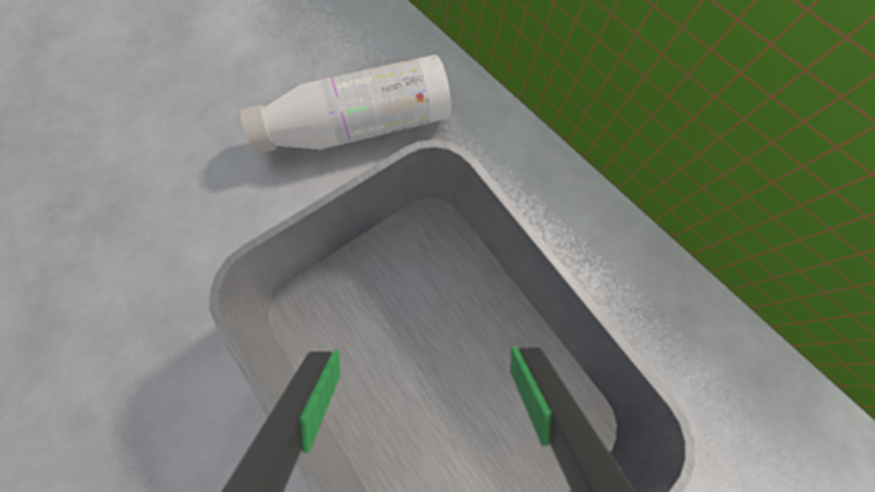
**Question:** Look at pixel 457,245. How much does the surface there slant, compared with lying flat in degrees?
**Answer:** 0 degrees

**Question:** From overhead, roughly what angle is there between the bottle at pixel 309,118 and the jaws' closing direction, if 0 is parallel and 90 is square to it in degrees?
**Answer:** 16 degrees

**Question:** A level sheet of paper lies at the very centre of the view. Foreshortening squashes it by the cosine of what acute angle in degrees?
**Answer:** 18 degrees

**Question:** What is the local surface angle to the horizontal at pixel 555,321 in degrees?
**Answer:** 89 degrees

